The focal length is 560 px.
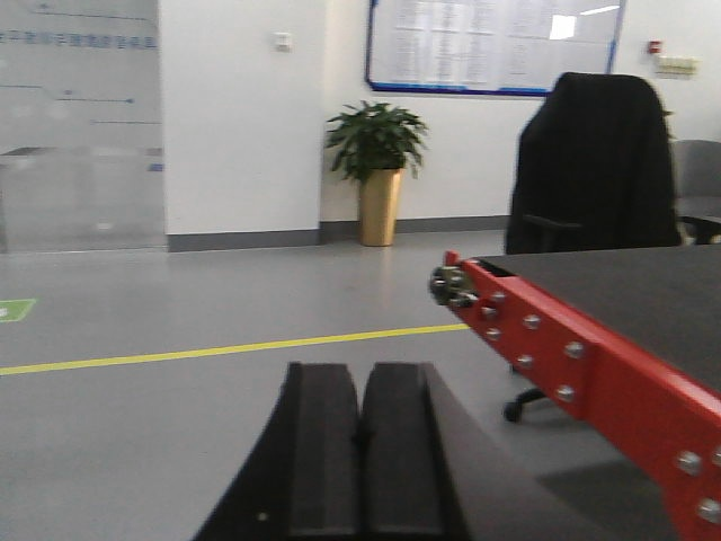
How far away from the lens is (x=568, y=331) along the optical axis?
65.9cm

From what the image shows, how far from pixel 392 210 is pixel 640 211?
87.37 inches

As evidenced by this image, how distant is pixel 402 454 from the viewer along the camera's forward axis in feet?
0.300

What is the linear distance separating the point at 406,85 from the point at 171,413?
2813 millimetres

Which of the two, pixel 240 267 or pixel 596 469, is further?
pixel 240 267

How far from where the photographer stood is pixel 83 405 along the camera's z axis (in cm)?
177.9

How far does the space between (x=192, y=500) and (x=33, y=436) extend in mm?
573

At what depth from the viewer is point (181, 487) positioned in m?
1.435

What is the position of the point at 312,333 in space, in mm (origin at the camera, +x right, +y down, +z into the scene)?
(-198, 341, 2357)

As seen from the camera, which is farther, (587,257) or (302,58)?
(302,58)

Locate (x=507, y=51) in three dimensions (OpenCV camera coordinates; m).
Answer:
(1.055, -1.438, 4.005)

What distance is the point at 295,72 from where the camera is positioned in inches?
132.72

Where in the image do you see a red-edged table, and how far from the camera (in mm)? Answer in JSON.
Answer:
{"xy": [587, 366], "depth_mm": 625}

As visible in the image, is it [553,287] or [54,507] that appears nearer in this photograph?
[553,287]

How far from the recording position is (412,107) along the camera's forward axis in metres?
3.857

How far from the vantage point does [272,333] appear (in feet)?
7.680

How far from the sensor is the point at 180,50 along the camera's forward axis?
3.163 metres

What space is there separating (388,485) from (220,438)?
5.513 ft
